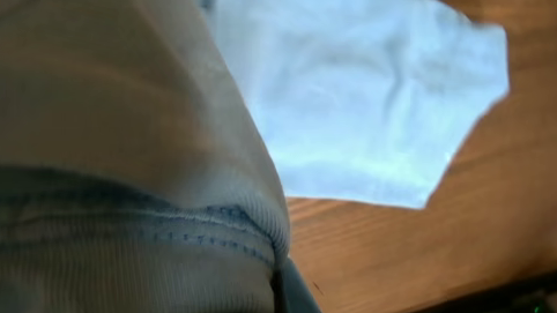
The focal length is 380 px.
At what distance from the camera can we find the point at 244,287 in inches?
2.87

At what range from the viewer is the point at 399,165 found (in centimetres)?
29.7

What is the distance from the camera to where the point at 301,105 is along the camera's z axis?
0.816 feet

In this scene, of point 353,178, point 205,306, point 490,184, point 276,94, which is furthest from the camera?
point 490,184

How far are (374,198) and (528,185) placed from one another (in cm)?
19.2

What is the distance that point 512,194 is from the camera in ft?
1.280

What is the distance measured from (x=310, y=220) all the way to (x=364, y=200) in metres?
0.049

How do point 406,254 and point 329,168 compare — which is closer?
point 329,168

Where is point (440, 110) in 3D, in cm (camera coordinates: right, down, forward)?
(11.6, -3.3, 27.1)

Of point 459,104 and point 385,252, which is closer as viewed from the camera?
point 459,104

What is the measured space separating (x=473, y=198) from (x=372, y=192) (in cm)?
13.2

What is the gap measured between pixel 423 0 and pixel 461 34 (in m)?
0.034

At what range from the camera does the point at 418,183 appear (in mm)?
315

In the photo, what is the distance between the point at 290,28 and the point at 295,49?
1.3cm

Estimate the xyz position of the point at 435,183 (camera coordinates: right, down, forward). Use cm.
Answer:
(13.0, 2.2, 31.9)

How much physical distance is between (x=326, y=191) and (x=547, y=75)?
21.8 centimetres

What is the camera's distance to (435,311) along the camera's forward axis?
0.445 meters

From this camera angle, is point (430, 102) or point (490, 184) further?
point (490, 184)

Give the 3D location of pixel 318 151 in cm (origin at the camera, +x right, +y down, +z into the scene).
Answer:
(2.8, -0.3, 26.6)

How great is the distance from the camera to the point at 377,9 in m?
0.236

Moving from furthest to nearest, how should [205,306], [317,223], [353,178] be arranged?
[317,223], [353,178], [205,306]

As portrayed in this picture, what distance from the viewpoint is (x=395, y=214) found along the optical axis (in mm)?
355

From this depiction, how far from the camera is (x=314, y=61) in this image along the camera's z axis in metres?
0.241
